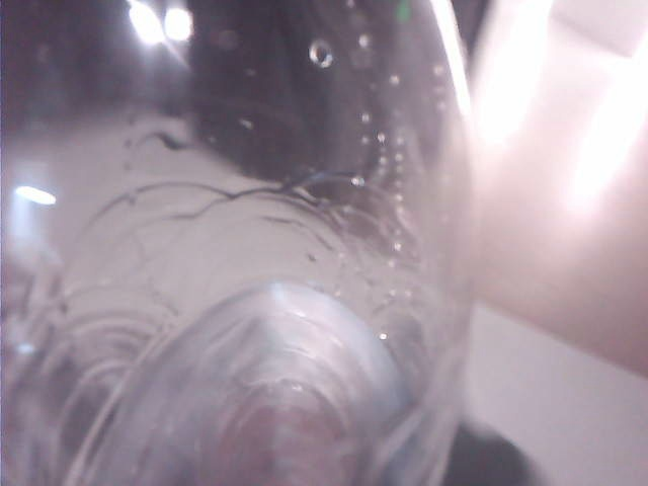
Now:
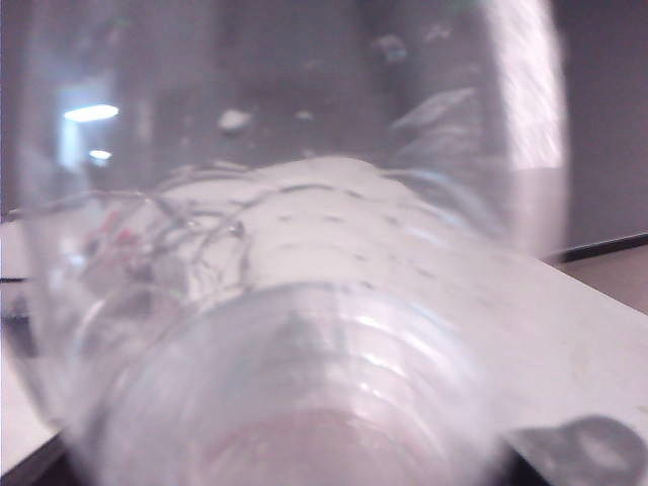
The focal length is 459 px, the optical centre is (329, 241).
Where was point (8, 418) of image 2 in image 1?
out of view
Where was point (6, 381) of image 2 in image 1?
out of view
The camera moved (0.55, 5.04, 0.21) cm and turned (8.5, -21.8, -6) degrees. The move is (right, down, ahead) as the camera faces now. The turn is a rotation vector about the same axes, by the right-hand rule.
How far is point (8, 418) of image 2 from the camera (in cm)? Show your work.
Same point in image 1: out of view, so can't triangulate
Depth by eye ~ 23.3 cm
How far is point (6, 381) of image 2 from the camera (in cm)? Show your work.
Same point in image 1: out of view, so can't triangulate
Depth by eye ~ 25.5 cm
